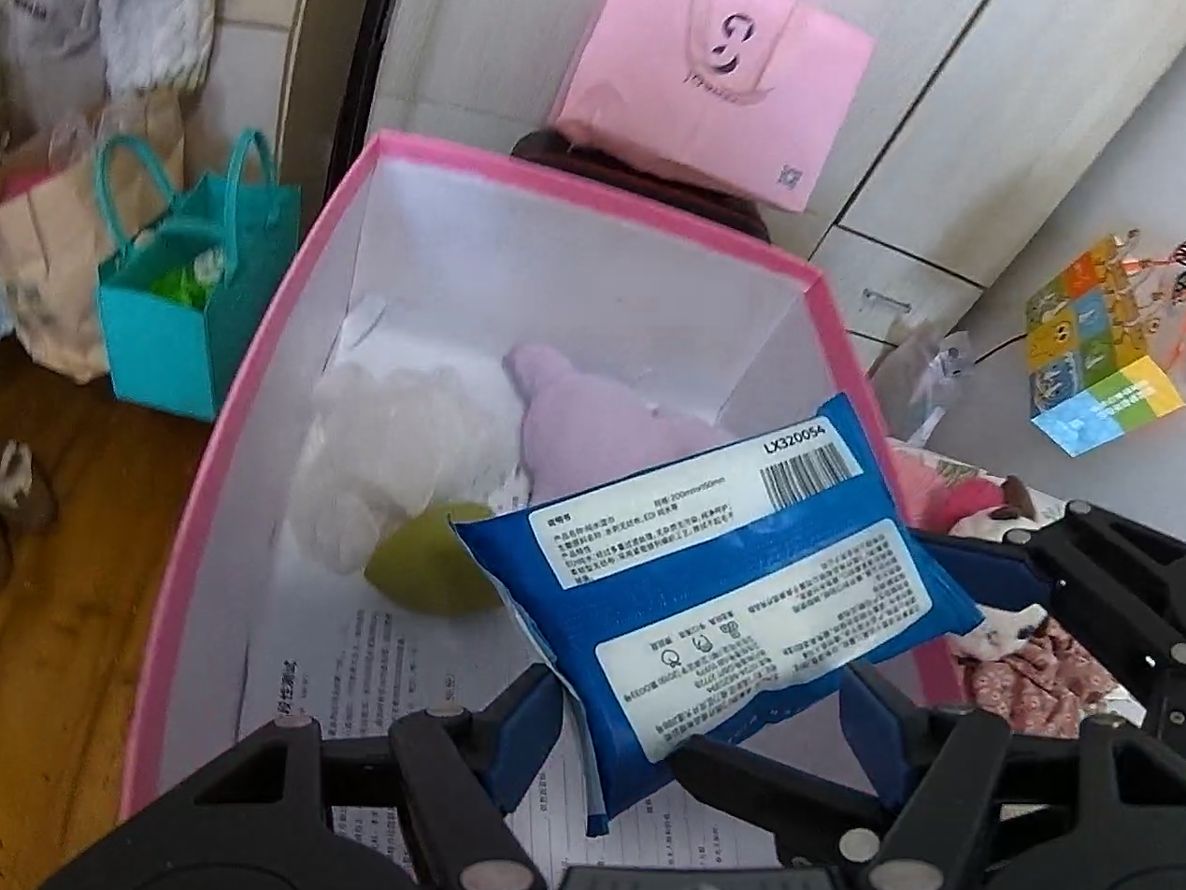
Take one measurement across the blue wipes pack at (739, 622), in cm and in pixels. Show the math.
Real size ≈ 7.0 cm
Edges: (669, 463), (782, 720)
Size in pixels = √((782 - 669)² + (720 - 463)²) = 281 px
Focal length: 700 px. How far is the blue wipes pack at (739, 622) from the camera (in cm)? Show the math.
Depth = focal length × real size / size in pixels = 700 × 7.0 / 281 = 17.4 cm
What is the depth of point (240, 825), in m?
0.060
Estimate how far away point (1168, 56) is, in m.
0.727
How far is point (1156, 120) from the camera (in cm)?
81.2
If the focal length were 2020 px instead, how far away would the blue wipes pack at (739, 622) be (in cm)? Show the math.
Depth = focal length × real size / size in pixels = 2020 × 7.0 / 281 = 50.3 cm
